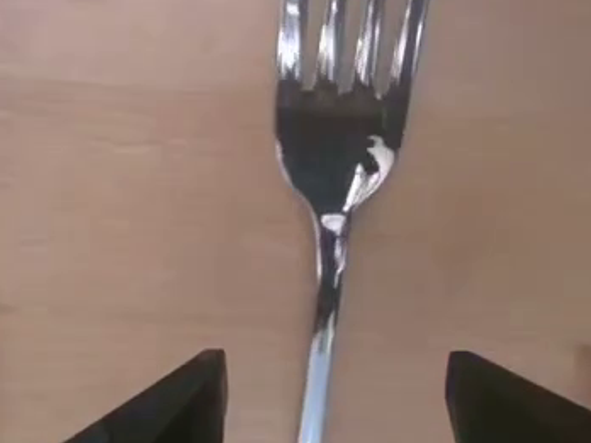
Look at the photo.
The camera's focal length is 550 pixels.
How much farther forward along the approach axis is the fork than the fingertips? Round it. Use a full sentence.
The along-axis distance from the fingertips to the fork works out to 0.01 meters.
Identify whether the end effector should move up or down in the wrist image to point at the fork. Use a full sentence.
To line up on the fork, the camera view shows the gripper should go up.
